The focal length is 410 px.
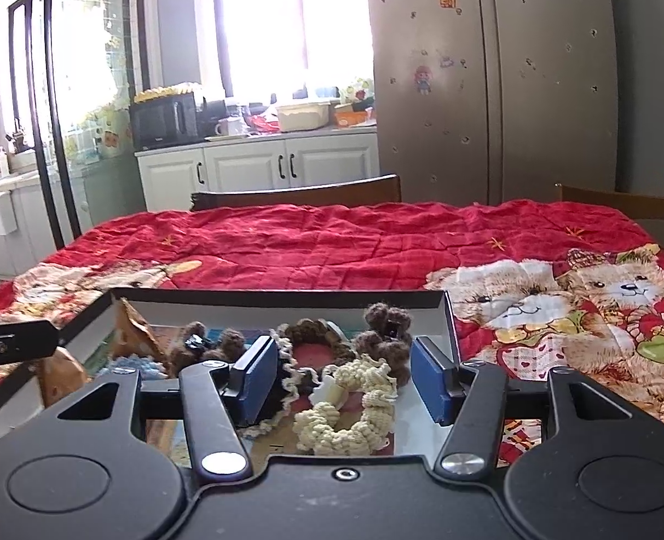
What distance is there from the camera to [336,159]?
5.917 ft

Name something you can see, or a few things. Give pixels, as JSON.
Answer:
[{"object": "cream scrunchie", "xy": [342, 419]}]

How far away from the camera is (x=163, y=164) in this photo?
6.585 ft

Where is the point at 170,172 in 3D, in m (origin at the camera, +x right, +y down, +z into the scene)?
(-0.865, -0.508, 2.016)

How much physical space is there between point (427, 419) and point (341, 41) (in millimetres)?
2197

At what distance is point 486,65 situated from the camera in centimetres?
119.0

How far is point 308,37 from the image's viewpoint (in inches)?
79.37

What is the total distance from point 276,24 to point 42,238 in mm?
1990

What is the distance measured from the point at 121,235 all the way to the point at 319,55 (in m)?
1.816

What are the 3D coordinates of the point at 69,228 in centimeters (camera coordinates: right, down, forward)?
(-132.5, -19.1, 174.2)

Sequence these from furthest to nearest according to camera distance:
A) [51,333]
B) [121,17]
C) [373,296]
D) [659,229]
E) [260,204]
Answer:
[121,17] → [260,204] → [659,229] → [373,296] → [51,333]

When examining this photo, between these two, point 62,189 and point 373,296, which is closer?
point 373,296

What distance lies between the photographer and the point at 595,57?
1072mm

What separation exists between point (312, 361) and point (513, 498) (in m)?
0.254

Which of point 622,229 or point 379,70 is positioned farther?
point 379,70

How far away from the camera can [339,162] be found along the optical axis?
71.07 inches

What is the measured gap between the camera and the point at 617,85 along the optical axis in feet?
3.586

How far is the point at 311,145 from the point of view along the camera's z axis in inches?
71.03
